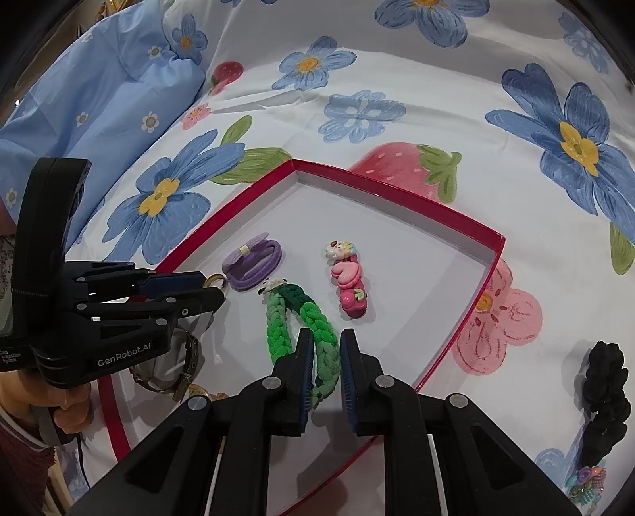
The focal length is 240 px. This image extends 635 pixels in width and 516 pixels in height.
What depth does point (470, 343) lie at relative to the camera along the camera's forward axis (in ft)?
0.393

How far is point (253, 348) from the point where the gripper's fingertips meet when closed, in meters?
0.054

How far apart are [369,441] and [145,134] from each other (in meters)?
0.649

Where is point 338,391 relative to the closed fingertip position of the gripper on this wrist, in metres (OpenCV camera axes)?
(0.008, 0.029, -0.006)

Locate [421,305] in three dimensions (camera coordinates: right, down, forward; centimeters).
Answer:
(6.0, 2.0, 14.0)

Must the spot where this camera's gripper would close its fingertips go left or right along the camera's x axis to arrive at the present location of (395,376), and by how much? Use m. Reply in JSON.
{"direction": "right", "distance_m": 0.038}

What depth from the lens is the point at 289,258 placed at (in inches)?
7.42

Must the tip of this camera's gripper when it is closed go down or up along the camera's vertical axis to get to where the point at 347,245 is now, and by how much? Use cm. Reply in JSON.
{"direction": "up", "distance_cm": 5.6}

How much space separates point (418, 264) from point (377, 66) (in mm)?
315

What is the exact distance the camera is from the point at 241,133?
1.028 feet

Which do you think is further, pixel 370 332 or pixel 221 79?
pixel 221 79

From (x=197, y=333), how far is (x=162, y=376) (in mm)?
49

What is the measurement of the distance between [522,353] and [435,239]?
10.0 centimetres

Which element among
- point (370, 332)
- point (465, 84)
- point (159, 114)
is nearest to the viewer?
point (370, 332)

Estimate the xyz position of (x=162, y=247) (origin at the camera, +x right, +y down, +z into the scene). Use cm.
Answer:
(-18.1, -2.9, 23.5)

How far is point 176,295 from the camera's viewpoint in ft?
0.463

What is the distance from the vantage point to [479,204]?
159 mm

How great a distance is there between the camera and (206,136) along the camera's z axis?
343mm

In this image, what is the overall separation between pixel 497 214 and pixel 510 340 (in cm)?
9.8

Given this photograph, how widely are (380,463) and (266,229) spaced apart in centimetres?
19.9

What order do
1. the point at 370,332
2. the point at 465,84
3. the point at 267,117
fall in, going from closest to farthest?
the point at 370,332 < the point at 465,84 < the point at 267,117

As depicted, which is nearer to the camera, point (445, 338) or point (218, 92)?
point (445, 338)

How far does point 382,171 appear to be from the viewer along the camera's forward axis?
0.702 ft

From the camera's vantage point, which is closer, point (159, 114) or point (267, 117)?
point (267, 117)

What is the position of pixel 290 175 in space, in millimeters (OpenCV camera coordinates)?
(-34, -103, 244)

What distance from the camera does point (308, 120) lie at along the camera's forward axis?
292 mm

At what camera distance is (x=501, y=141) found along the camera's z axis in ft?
0.593
